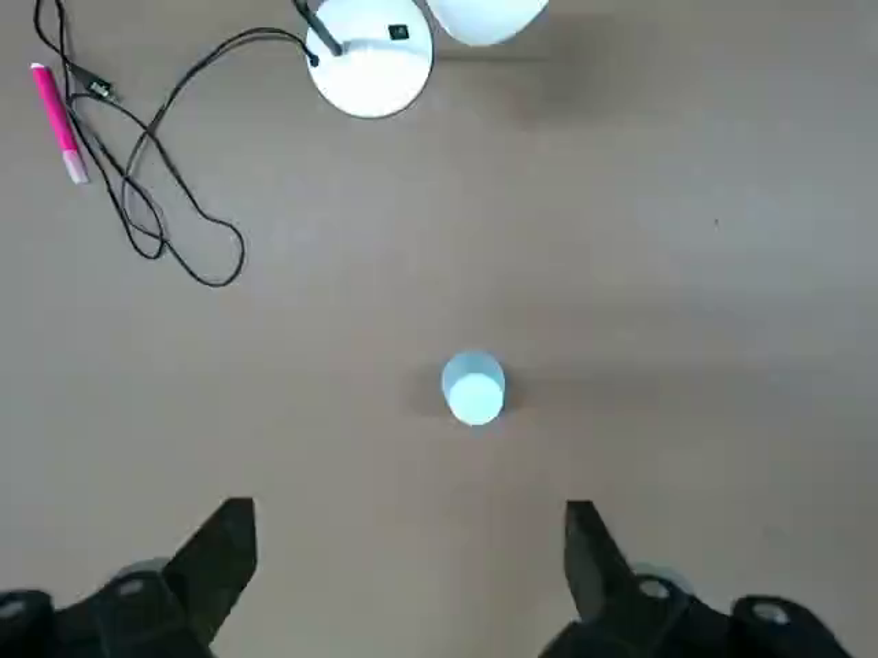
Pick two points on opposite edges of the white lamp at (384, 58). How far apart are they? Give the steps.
Actual size ≈ 12.4 cm
Edge pixels: (318, 58), (432, 58)
Apparent size = 432 - 318 = 114 px
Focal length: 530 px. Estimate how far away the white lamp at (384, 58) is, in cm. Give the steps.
Distance from the camera = focal length * actual size / apparent size = 530 * 12.4 / 114 = 57.6 cm
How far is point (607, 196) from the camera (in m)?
0.609
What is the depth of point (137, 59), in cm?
59.4
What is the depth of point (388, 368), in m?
0.644
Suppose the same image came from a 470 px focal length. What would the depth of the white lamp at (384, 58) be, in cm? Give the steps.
Distance from the camera = focal length * actual size / apparent size = 470 * 12.4 / 114 = 51.1 cm
